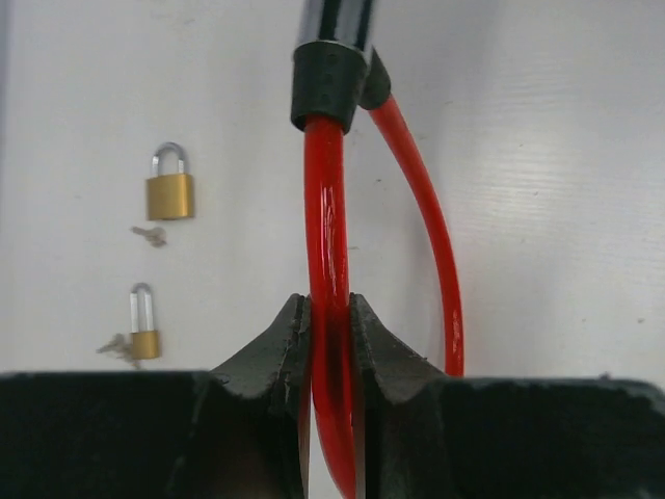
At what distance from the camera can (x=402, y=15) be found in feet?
0.972

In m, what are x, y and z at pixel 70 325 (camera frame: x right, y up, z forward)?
(-0.290, -0.080, 0.445)

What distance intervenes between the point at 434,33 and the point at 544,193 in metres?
0.137

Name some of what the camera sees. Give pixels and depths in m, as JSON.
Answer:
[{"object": "larger padlock", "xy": [169, 187], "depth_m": 0.368}, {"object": "smaller padlock", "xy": [143, 331], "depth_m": 0.398}, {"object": "small key", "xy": [151, 236], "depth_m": 0.394}]

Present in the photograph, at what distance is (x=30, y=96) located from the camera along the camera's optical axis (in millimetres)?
469

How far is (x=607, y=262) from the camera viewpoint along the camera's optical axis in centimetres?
24.8

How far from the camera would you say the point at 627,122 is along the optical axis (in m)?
0.243

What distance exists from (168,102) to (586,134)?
1.145 feet

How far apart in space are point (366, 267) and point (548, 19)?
8.00 inches

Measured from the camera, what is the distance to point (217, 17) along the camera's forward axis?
362 mm

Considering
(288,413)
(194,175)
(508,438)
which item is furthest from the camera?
(194,175)

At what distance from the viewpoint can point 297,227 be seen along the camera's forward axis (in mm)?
332

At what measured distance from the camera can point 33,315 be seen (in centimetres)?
47.0

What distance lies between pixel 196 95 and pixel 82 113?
15.7cm

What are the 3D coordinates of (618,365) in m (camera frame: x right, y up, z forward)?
(0.174, -0.068, 0.246)

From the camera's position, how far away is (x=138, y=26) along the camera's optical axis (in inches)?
15.76

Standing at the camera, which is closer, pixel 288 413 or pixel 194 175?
pixel 288 413

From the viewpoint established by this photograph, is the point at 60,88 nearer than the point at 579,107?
No
